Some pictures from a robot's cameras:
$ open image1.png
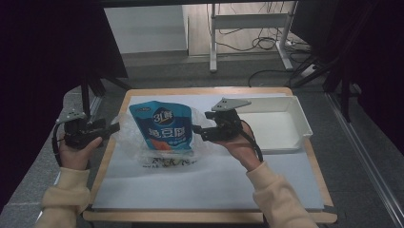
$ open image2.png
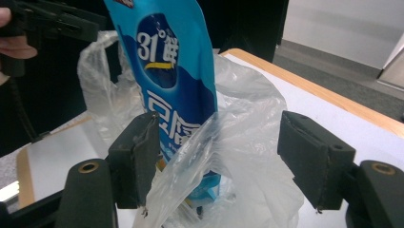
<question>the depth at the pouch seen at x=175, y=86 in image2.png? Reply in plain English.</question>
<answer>Along the camera's viewing axis, the pouch seen at x=175, y=86 in image2.png is 17.5 centimeters out.</answer>
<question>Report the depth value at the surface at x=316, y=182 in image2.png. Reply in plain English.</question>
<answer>As far as I can tell, the surface at x=316, y=182 in image2.png is 7.2 centimeters from the camera.</answer>
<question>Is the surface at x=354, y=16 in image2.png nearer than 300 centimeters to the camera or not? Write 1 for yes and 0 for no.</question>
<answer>1</answer>
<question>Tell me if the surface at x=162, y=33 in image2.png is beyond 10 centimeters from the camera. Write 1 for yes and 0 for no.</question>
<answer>1</answer>
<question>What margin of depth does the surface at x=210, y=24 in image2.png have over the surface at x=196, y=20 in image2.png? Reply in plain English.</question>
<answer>The depth gap between the surface at x=196, y=20 in image2.png and the farther surface at x=210, y=24 in image2.png is 126.8 centimeters.</answer>
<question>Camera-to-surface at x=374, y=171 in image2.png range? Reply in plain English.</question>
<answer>Relative to the camera, the surface at x=374, y=171 in image2.png sits at a depth of 6.0 centimeters.</answer>
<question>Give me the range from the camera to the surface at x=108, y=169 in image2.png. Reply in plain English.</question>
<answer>The distance from the camera to the surface at x=108, y=169 in image2.png comes out to 6.3 centimeters.</answer>
